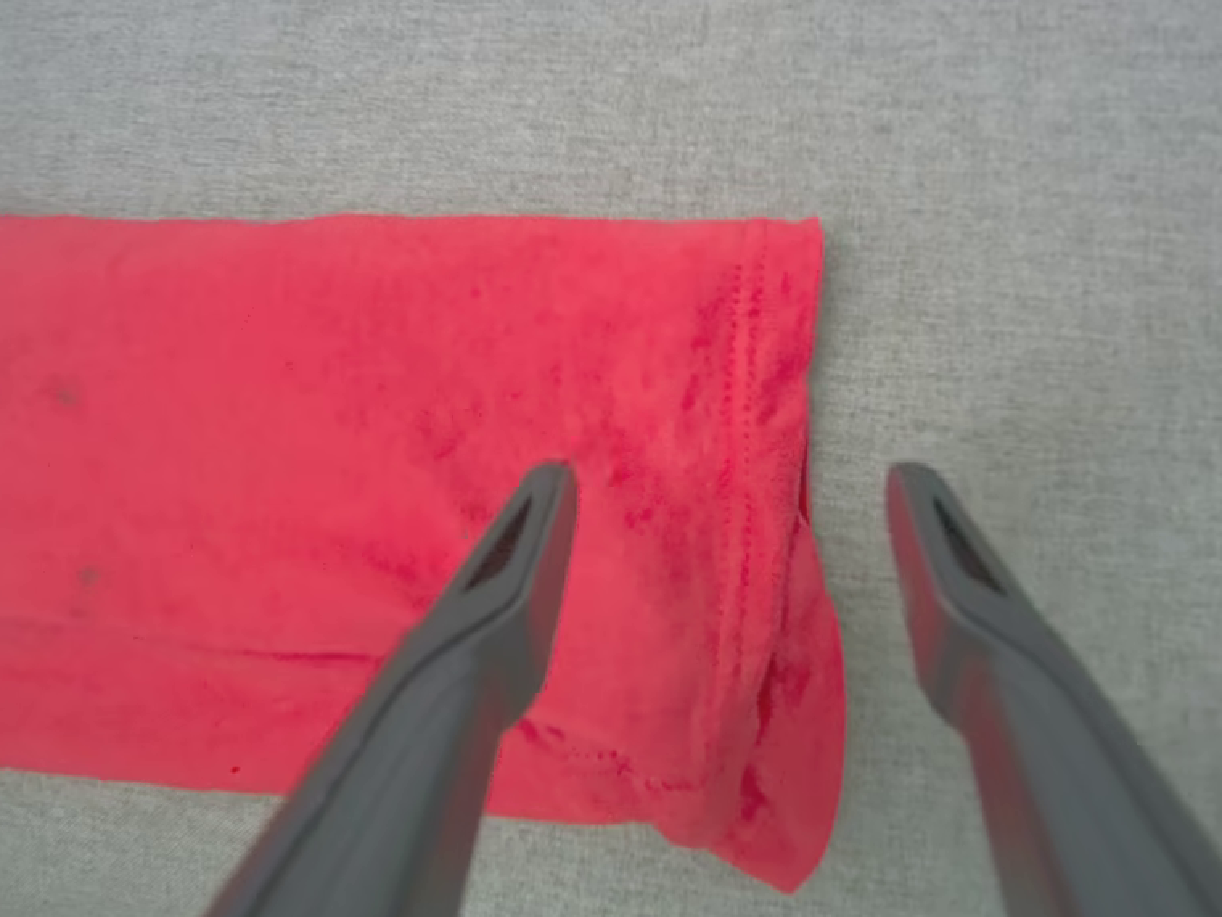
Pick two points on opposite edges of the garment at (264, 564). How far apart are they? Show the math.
Actual size ≈ 12.5 cm
Endpoints: (254, 791), (281, 223)
Apparent size = √((281 - 254)² + (791 - 223)²) = 569 px
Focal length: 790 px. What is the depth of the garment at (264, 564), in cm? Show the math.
Depth = focal length × actual size / apparent size = 790 × 12.5 / 569 = 17.4 cm
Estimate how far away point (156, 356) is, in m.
0.168
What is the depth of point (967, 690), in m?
0.083
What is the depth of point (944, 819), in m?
0.164
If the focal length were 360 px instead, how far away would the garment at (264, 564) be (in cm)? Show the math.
Depth = focal length × actual size / apparent size = 360 × 12.5 / 569 = 7.9 cm
